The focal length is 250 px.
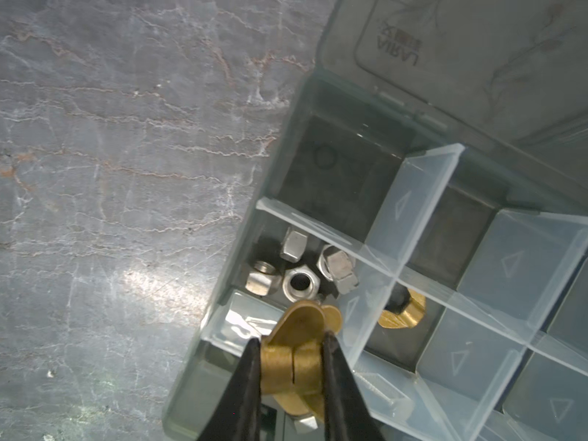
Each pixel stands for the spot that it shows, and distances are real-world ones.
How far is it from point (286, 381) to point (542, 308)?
0.429 ft

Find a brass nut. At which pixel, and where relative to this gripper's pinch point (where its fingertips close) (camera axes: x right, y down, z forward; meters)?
(295,358), offset (-0.002, -0.005, -0.010)

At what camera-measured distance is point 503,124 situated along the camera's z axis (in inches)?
6.55

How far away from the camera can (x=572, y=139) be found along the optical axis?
169 millimetres

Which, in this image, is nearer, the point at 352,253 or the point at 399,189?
the point at 352,253

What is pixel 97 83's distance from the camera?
0.512 ft

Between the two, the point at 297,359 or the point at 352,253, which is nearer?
the point at 297,359

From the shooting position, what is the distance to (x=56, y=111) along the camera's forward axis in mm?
158

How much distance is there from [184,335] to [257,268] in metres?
0.079

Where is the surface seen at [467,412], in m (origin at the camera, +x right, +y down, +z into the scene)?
(0.093, 0.097, 0.139)

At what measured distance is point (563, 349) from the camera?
0.517ft

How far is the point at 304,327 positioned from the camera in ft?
0.297

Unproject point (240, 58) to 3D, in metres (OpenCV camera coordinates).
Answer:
(-0.035, -0.097, 0.157)

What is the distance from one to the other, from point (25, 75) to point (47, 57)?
1.9 centimetres

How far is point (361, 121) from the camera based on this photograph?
0.154m

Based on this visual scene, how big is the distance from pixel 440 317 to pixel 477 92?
14.4 cm

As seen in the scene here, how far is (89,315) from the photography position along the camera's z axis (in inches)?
7.01

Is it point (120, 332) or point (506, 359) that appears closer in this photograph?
point (506, 359)
